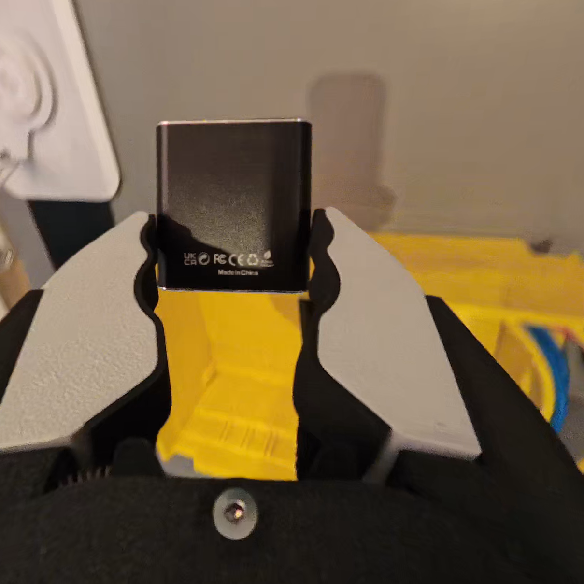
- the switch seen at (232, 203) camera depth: 12.3 cm
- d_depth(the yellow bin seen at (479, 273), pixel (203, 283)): 10.8 cm
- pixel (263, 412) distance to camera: 41.1 cm
